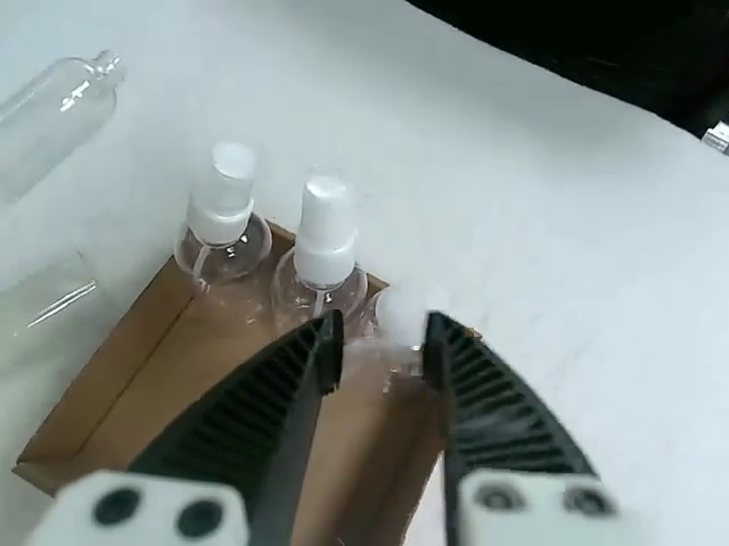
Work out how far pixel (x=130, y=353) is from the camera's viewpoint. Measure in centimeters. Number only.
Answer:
27.1
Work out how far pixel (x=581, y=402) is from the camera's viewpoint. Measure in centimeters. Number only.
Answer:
31.1
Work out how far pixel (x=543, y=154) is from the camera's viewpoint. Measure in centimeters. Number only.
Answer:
39.6
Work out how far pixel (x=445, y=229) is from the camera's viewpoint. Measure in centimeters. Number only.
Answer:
35.4
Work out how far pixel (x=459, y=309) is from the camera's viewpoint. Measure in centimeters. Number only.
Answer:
32.7
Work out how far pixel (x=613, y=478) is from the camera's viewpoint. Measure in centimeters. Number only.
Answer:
29.3
